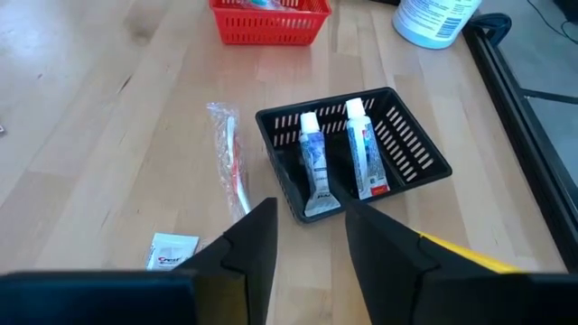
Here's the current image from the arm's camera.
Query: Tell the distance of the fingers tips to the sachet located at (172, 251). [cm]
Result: 17.5 centimeters.
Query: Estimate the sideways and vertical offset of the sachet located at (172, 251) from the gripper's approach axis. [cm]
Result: Left 10.5 centimeters, down 9.7 centimeters.
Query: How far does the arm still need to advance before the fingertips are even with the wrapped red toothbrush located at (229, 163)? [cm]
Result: 18.0 centimeters.
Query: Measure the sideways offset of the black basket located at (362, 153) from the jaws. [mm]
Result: Right 62 millimeters.
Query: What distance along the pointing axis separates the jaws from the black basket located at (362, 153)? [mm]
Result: 174 millimeters.
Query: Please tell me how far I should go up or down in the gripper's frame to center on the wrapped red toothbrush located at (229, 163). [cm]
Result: Down 5.1 centimeters.
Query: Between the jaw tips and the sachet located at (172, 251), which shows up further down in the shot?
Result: The sachet located at (172, 251).
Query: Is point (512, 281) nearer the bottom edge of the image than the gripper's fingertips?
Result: Yes.
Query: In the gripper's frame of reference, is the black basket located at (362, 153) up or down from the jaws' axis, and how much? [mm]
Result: Down 38 millimeters.
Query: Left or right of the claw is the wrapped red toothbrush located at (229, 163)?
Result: Left.
